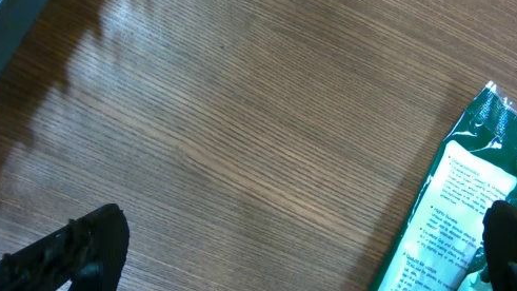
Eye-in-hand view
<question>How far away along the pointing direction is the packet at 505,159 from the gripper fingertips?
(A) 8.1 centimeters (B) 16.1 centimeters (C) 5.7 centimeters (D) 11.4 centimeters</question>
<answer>(D) 11.4 centimeters</answer>
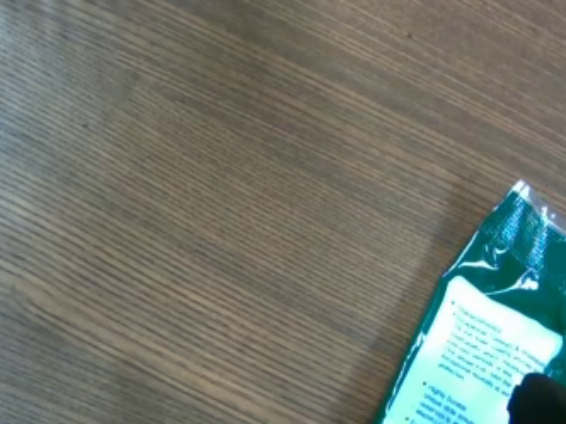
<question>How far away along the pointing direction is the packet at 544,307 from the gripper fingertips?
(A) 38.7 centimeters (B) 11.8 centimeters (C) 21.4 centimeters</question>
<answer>(B) 11.8 centimeters</answer>
